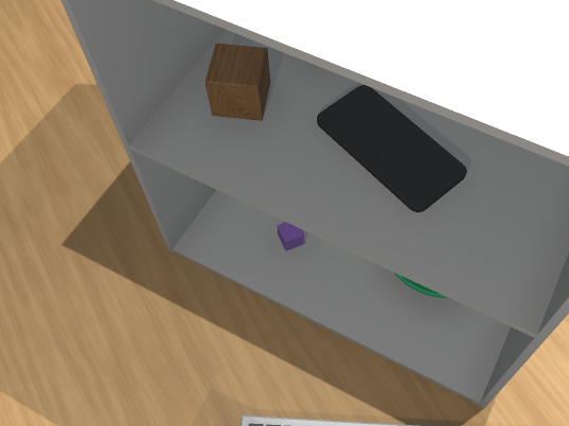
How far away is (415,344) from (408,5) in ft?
1.493

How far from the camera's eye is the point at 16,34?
3.495 feet

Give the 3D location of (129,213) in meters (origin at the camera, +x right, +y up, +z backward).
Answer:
(-0.207, 0.000, -0.885)

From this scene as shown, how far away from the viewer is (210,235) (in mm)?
853

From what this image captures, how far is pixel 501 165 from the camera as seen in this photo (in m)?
0.623

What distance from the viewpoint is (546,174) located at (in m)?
0.615

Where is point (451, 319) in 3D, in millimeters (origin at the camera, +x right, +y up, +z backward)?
(203, -129, -778)

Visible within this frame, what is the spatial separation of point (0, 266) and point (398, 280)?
1.660ft

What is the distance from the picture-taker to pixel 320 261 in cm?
82.6

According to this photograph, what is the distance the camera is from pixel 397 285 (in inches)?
31.67

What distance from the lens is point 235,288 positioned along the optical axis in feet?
2.694

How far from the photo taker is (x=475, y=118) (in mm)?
373

